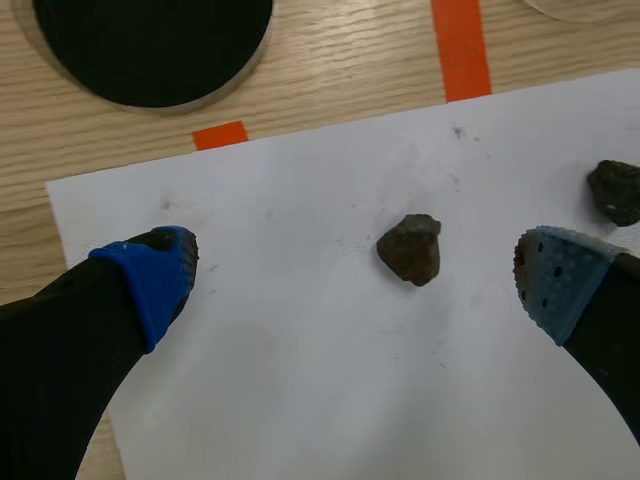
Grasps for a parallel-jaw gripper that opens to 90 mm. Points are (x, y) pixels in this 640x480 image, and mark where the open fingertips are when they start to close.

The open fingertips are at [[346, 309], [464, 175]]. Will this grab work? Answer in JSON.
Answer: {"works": true}

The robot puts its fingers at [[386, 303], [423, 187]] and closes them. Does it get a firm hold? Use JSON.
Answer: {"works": true}

